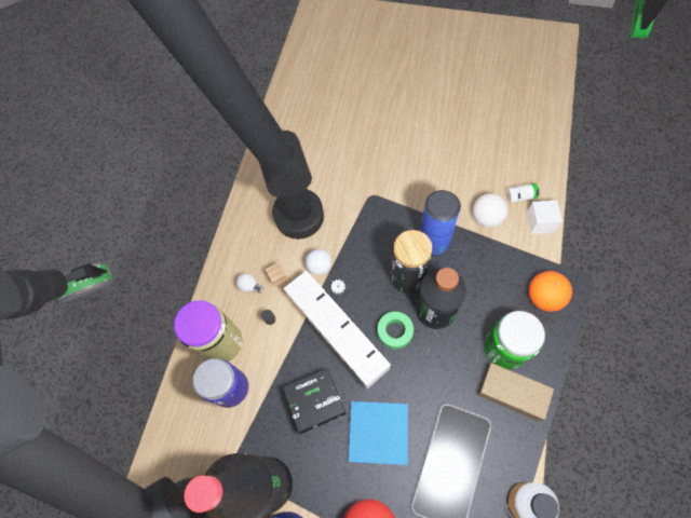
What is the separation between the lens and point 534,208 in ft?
2.76

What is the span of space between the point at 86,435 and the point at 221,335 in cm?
121.2

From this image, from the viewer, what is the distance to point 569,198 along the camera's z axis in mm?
1852

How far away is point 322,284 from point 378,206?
0.18m

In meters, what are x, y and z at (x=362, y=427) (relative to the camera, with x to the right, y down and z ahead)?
(0.025, 0.253, 0.754)

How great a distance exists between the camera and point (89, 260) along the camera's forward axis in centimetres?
186.7

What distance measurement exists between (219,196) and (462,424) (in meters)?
1.45

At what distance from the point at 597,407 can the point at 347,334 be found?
3.818ft

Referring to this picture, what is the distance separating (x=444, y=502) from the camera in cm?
70.8

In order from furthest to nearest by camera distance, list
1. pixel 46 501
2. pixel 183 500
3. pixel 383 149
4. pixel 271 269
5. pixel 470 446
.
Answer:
pixel 383 149 > pixel 271 269 > pixel 470 446 > pixel 183 500 > pixel 46 501

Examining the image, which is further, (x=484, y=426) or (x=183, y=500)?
(x=484, y=426)

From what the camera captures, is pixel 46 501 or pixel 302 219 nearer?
pixel 46 501

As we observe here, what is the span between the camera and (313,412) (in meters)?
0.74

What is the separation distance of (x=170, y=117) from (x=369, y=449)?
1793 mm

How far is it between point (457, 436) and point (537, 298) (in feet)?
0.80

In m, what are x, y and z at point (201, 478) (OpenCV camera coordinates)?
(-0.133, 0.203, 0.465)

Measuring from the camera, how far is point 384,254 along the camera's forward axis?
86.8cm

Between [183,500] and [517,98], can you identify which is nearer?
[183,500]

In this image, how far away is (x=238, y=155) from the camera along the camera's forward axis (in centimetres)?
200.9

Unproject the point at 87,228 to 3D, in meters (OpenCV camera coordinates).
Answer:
(-0.983, -0.117, 1.921)

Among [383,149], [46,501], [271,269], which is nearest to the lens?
[46,501]

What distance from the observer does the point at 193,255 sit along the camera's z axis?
1851mm

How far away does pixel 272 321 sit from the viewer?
2.686ft
